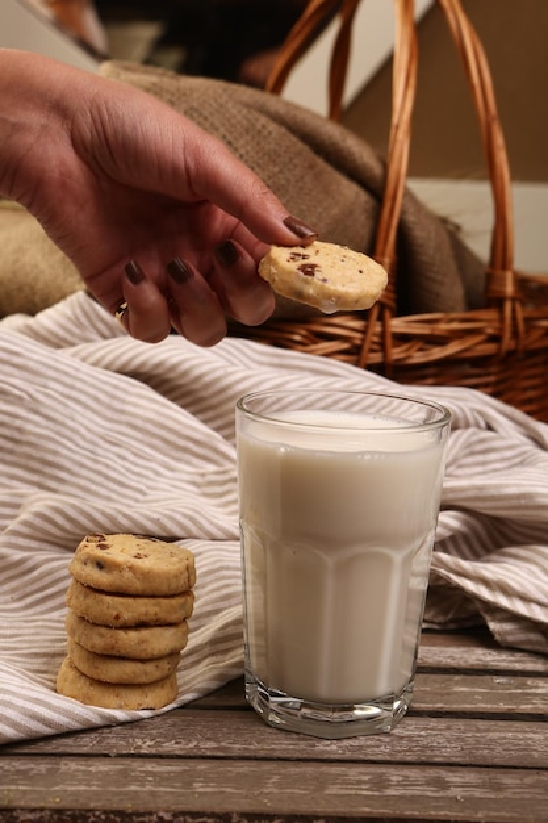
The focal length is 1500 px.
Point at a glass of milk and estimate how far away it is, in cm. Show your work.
Position in the image: (337, 552)
Endpoints: (326, 736), (344, 392)
Size in pixels = sqrt((344 - 326)**2 + (736 - 392)**2) = 344 px
Actual size ~ 14.1 cm
Distance from the camera = focal length * actual size / size in pixels = 1500 * 14.1 / 344 = 61.5 cm
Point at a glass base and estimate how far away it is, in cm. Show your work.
Position in the image: (327, 713)
Endpoints: (247, 701), (401, 718)
Size in pixels = sqrt((401 - 247)**2 + (718 - 701)**2) = 155 px
Actual size ~ 6.3 cm
Distance from the camera = focal length * actual size / size in pixels = 1500 * 6.3 / 155 = 61.0 cm
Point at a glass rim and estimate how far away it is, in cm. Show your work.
Position in the image: (317, 427)
Endpoints: (235, 404), (448, 414)
Size in pixels = sqrt((448 - 235)**2 + (414 - 404)**2) = 213 px
Actual size ~ 8.9 cm
Distance from the camera = focal length * actual size / size in pixels = 1500 * 8.9 / 213 = 62.7 cm
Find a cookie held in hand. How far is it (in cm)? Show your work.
Position in the image: (325, 276)
Endpoints: (259, 264), (385, 287)
Size in pixels = sqrt((385 - 259)**2 + (287 - 264)**2) = 128 px
Actual size ~ 5.3 cm
Distance from the camera = focal length * actual size / size in pixels = 1500 * 5.3 / 128 = 62.1 cm
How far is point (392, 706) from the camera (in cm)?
61.7
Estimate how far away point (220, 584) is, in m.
0.711
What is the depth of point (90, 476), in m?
0.766
